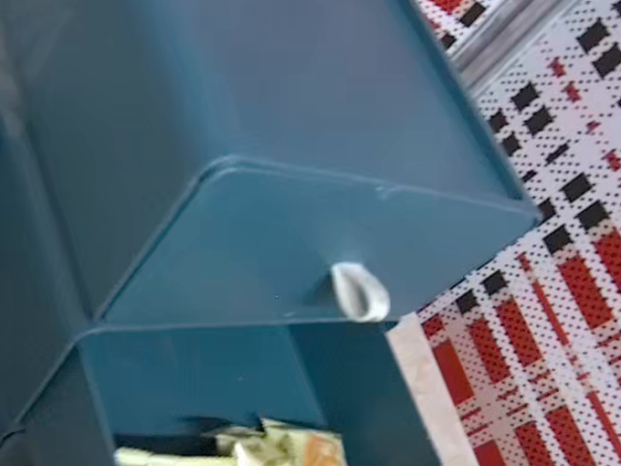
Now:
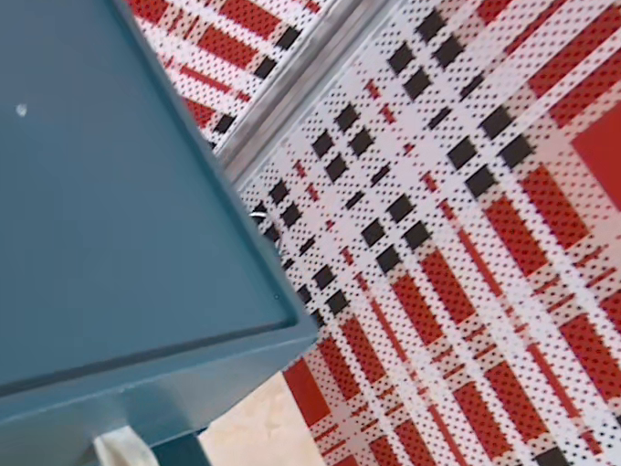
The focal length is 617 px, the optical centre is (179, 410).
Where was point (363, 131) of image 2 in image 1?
[542, 109]
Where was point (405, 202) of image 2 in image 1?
[582, 181]
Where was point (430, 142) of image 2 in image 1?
[618, 120]
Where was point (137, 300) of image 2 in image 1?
[392, 137]
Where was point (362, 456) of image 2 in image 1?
[505, 441]
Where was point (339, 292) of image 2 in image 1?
[497, 273]
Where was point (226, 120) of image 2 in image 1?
hidden
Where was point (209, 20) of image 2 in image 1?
out of view
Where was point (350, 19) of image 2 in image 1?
out of view
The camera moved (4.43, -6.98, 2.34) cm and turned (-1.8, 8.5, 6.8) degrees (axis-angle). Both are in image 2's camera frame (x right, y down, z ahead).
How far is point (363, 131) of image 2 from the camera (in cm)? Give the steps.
In image 1: (542, 109)
Lens distortion: small, but non-square pixels can throw off triangulation
Depth: about 61.8 cm
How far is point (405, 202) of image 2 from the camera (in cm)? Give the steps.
In image 1: (582, 181)
Lens distortion: small, but non-square pixels can throw off triangulation
Depth: about 59.7 cm
